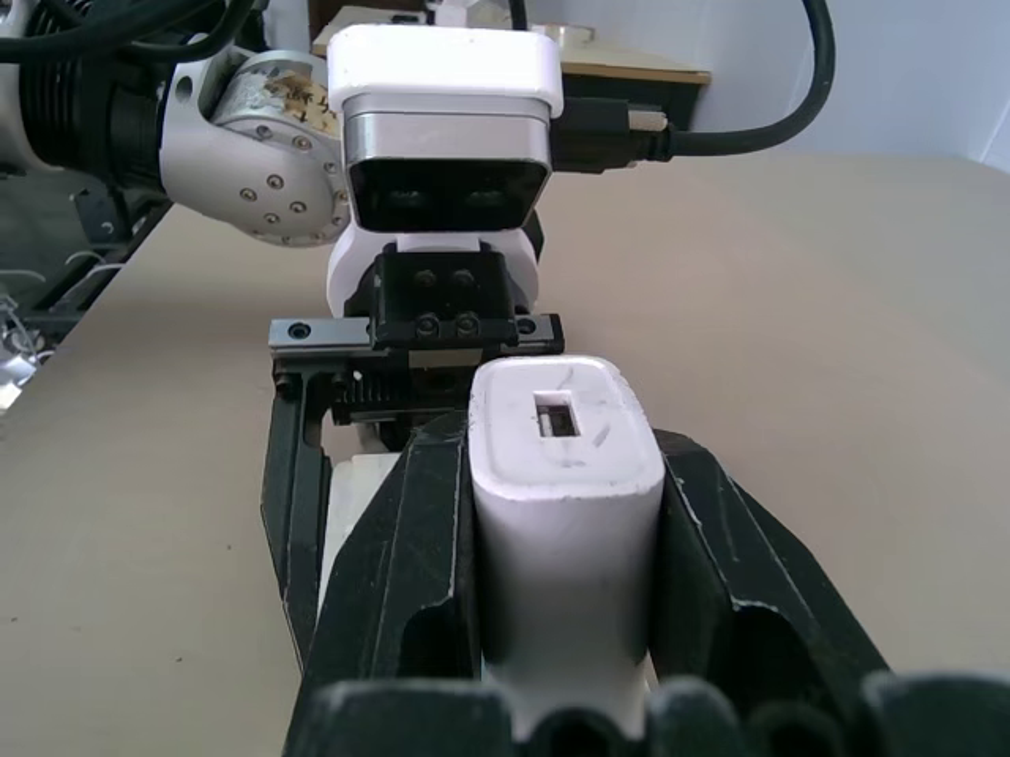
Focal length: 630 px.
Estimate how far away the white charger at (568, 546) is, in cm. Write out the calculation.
Physical size ≈ 1.9 cm
Opposite edges: (483, 548), (653, 546)
Apparent size = sqrt((653 - 483)^2 + (548 - 546)^2) = 170 px
Depth = focal length * physical size / apparent size = 630 * 1.9 / 170 = 7.0 cm
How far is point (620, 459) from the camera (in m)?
0.072
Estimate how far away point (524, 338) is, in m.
0.168
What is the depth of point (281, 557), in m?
0.132
